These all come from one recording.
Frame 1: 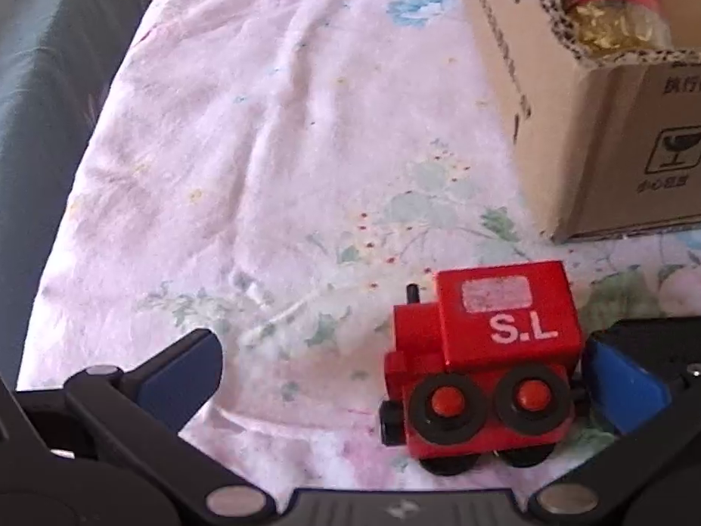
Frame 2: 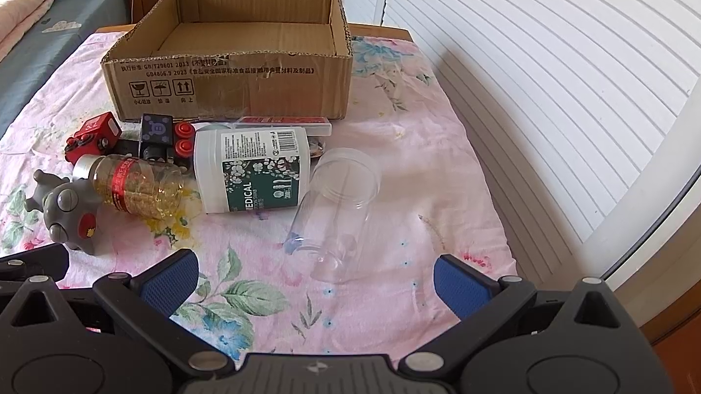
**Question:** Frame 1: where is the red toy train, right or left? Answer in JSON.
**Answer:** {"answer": "right"}

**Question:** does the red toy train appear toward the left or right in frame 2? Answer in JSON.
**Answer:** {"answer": "left"}

